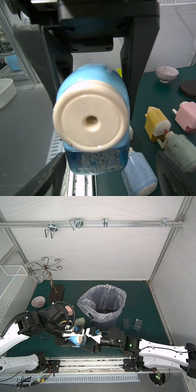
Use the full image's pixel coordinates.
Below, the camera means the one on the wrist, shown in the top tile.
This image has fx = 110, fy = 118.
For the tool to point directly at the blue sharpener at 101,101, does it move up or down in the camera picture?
up

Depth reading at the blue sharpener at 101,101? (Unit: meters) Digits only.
0.059

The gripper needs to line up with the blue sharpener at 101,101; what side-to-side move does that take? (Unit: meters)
0.005 left

